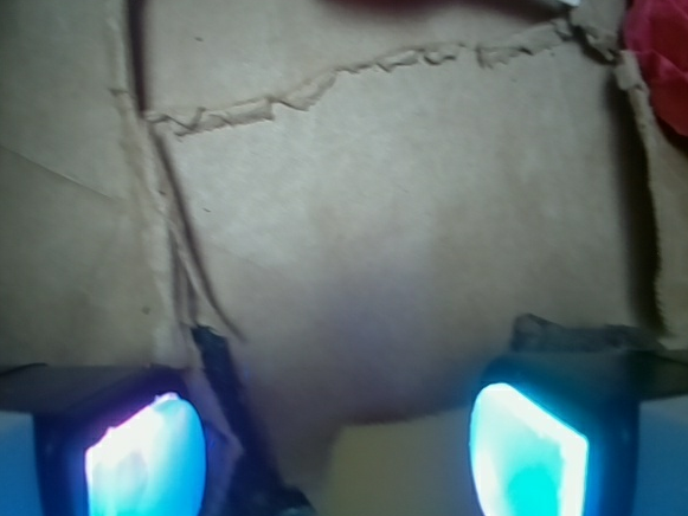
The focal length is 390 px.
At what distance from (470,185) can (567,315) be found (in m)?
0.04

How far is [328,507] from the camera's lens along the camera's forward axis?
0.304 feet

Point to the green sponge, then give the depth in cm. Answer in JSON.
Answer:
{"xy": [399, 475], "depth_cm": 9.4}

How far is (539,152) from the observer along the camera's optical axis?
0.09m

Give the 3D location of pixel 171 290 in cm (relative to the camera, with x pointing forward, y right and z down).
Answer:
(7.5, -3.4, 0.6)

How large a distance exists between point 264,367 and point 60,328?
4.8 centimetres

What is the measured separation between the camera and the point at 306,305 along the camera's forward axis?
0.293ft

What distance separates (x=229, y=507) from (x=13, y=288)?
71 mm

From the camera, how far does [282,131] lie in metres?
0.09

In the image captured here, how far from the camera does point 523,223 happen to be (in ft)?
0.31

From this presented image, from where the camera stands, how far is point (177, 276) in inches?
3.06

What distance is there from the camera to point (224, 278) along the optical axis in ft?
0.28

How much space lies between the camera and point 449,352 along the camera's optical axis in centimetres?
9.4

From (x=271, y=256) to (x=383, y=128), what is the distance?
38 mm

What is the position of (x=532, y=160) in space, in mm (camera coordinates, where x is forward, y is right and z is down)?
(93, 45, -23)
